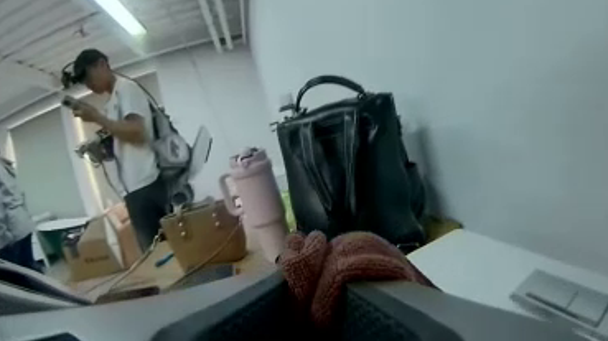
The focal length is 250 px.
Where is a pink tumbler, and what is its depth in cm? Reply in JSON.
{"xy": [251, 173], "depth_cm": 51.1}
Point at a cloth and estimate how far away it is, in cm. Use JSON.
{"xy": [327, 264], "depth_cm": 9.5}
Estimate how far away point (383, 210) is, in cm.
42.1
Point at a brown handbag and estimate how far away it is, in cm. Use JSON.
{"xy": [203, 234], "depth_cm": 56.8}
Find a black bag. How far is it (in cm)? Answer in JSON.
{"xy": [353, 177], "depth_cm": 42.3}
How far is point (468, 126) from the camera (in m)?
0.370
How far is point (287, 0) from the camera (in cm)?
117.7
